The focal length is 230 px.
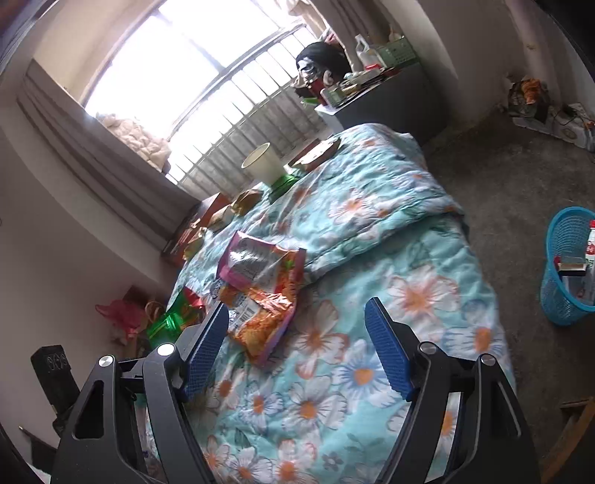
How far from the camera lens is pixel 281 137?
220.0 cm

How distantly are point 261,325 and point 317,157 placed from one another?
309 mm

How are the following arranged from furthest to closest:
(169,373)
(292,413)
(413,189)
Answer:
(413,189) > (292,413) > (169,373)

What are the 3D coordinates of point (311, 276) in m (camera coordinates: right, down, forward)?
(0.018, 0.034, 0.251)

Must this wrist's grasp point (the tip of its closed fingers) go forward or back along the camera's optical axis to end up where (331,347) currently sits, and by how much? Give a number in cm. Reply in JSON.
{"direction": "forward", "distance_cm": 6.4}

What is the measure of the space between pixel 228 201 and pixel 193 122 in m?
1.424

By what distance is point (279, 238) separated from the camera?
1.155 feet

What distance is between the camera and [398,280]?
18.8 cm

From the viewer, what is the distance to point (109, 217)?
113.9cm

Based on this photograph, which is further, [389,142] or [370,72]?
[370,72]

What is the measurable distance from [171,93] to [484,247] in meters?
2.771

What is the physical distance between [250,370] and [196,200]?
1.410 meters

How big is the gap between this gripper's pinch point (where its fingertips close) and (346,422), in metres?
0.105

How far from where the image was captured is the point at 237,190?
252.4cm

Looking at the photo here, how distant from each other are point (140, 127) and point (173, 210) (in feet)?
3.539

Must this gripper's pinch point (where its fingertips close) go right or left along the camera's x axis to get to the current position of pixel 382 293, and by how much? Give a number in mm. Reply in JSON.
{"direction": "right", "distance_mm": 77}

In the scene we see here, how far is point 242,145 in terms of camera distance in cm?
220.4

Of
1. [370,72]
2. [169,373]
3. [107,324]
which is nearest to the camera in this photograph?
[169,373]

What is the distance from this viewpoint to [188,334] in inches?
3.54

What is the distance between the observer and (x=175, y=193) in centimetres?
135.5

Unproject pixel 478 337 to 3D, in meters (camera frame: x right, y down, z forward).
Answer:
(0.131, 0.066, 0.115)

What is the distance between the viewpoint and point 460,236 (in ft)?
0.585

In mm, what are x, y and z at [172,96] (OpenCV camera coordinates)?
(-1289, -1574, 1774)

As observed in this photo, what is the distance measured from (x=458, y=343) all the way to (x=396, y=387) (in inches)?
3.64

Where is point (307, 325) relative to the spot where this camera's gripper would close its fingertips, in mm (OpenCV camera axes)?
(11, 46, 97)

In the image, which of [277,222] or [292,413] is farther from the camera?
[277,222]

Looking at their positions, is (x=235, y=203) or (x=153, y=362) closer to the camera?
(x=153, y=362)
